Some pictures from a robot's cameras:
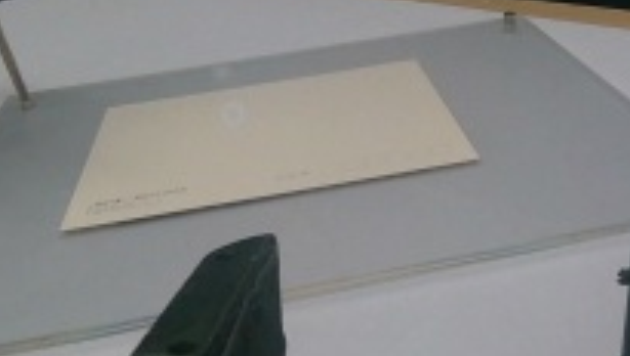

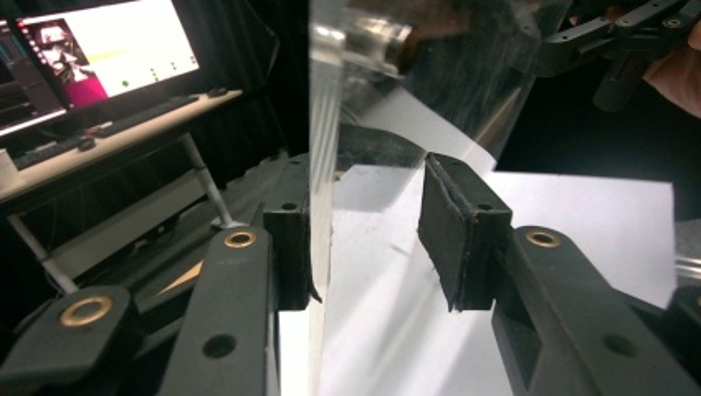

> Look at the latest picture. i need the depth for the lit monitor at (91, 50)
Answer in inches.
57.4 inches
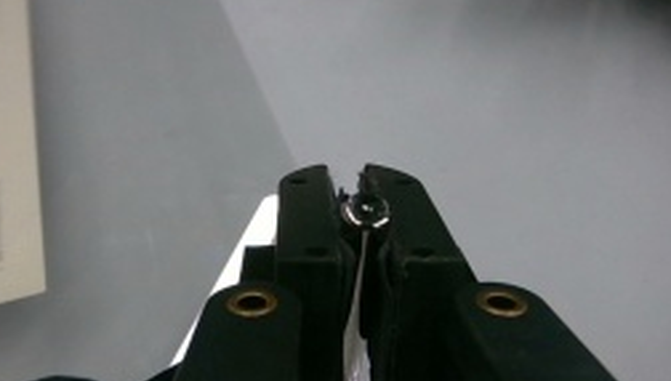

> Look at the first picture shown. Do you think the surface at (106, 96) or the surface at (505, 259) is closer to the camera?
The surface at (505, 259)
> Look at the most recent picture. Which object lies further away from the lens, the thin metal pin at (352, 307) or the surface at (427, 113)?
The surface at (427, 113)
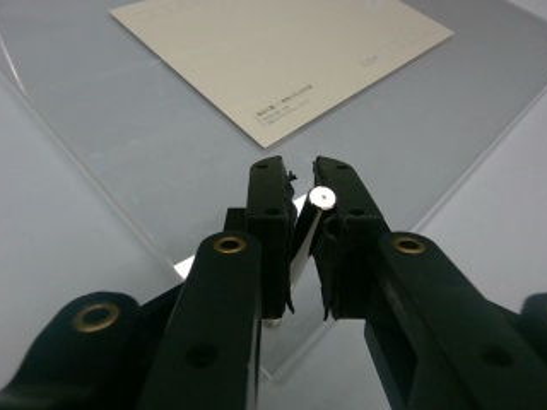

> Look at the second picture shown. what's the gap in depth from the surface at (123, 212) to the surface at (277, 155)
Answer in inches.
48.2 inches
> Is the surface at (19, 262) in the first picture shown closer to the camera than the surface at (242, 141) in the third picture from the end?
Yes
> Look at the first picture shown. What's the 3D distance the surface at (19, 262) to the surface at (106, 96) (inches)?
6.9 inches
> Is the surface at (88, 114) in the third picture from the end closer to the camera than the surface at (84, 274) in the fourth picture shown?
No
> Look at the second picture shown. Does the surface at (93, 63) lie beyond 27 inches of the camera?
Yes
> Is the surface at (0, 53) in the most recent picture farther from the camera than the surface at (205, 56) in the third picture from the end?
No
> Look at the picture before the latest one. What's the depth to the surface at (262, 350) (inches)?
2.6 inches
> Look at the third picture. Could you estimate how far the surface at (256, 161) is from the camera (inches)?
8.2 inches
